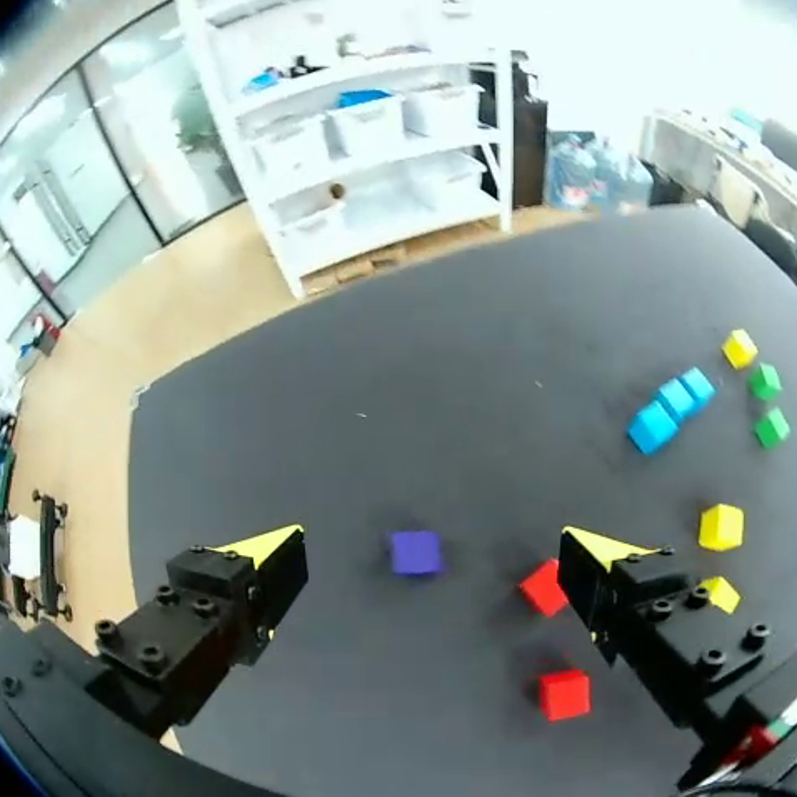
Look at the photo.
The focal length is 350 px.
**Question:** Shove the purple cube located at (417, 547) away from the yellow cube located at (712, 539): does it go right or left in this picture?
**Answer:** left

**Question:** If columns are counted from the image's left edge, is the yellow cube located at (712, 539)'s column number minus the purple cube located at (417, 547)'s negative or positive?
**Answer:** positive

